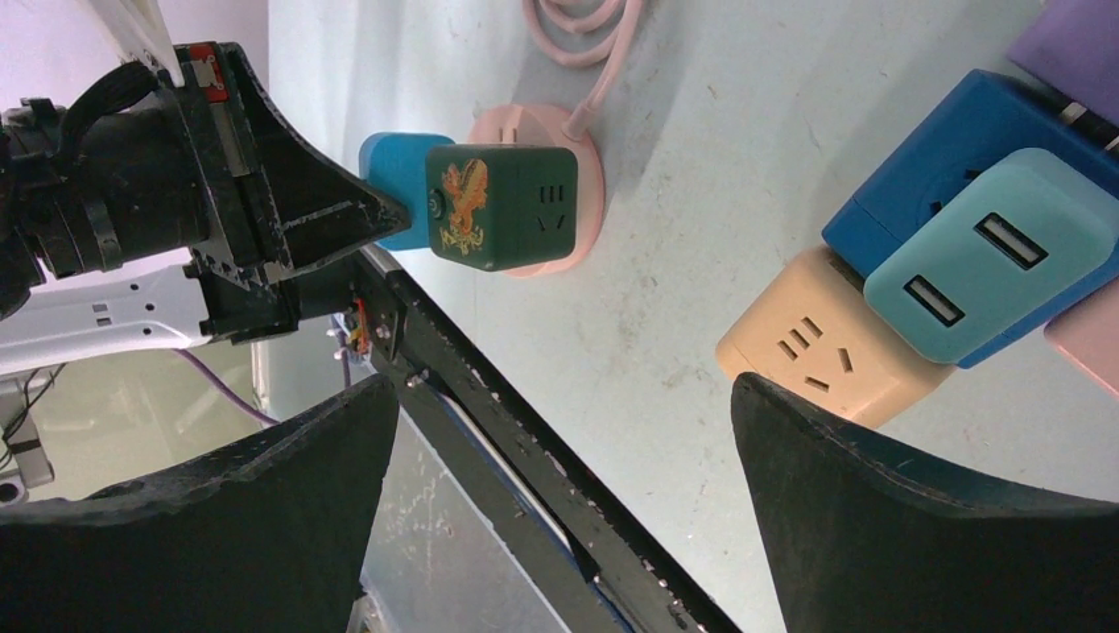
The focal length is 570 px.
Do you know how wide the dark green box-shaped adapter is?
7 cm
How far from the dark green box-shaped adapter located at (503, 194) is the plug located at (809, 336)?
14 cm
